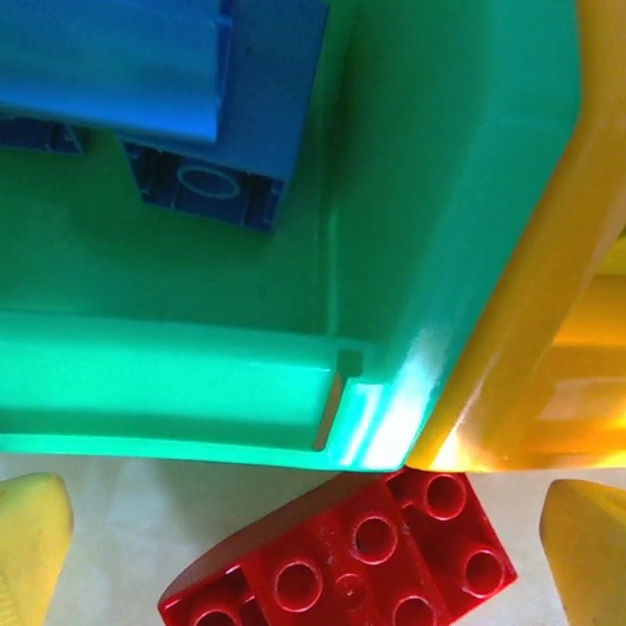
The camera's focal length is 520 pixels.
Input: State the lateral offset of the orange bin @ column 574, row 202 with respect to the gripper tips. No need to be exact.
Output: 29 mm to the right
Input: What's the planar correction from the current tool axis to the red brick? No need to be exact.
Output: 8 mm to the right; 12 mm down
